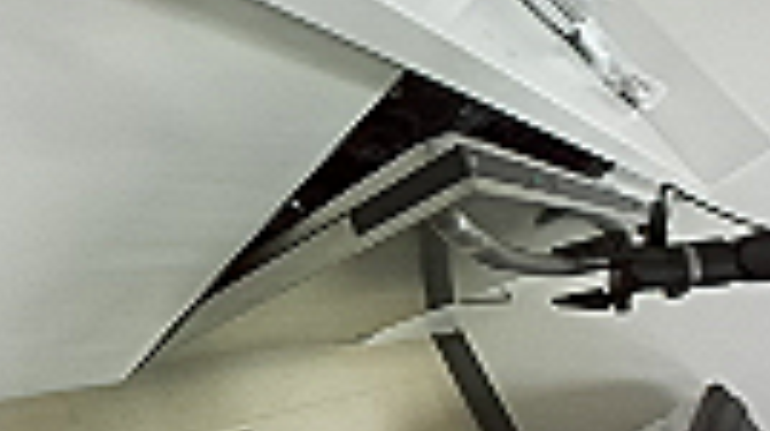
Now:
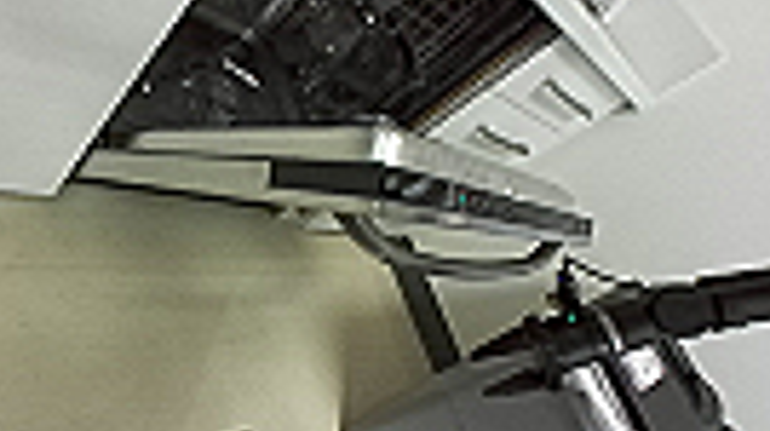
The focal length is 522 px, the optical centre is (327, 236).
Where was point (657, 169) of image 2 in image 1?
hidden
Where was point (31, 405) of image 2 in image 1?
out of view
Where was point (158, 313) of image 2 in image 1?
out of view
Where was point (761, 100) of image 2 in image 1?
out of view
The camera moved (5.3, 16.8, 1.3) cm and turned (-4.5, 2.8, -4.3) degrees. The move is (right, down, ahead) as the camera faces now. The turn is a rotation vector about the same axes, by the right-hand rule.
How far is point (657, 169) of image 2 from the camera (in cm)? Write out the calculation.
Match in image 1: hidden, so can't triangulate
Depth by eye ≈ 126.4 cm
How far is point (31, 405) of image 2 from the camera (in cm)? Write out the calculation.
Match in image 1: out of view, so can't triangulate
Depth by eye ≈ 83.3 cm
